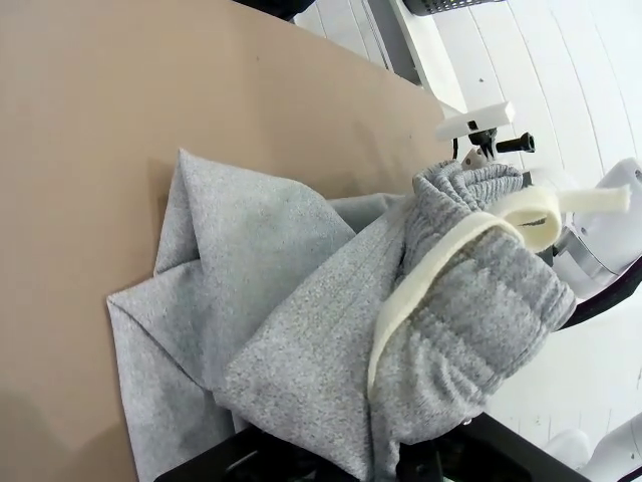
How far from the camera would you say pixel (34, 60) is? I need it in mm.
94 mm

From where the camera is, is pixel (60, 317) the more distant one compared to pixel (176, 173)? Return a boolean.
false

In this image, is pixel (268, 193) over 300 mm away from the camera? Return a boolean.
false

